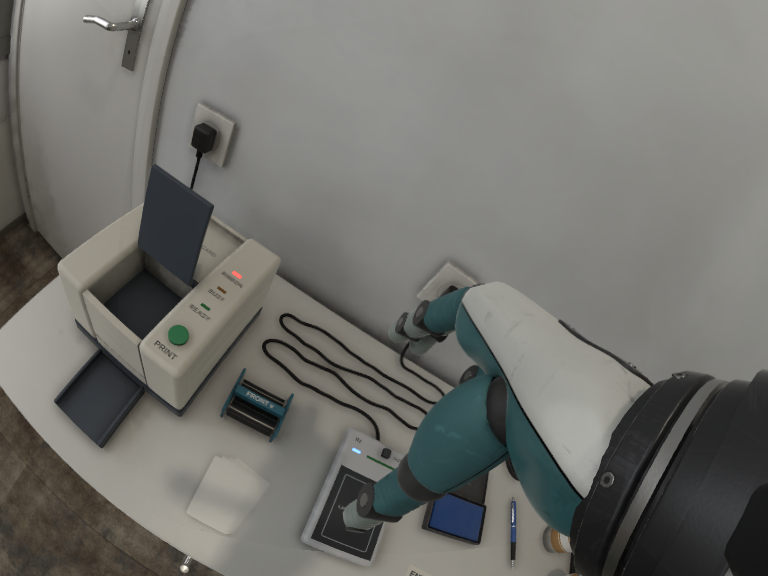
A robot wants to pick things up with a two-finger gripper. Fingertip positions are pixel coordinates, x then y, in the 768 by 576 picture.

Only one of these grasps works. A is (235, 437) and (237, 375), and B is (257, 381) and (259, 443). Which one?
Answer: B

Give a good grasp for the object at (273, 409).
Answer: [[246, 434], [268, 388]]

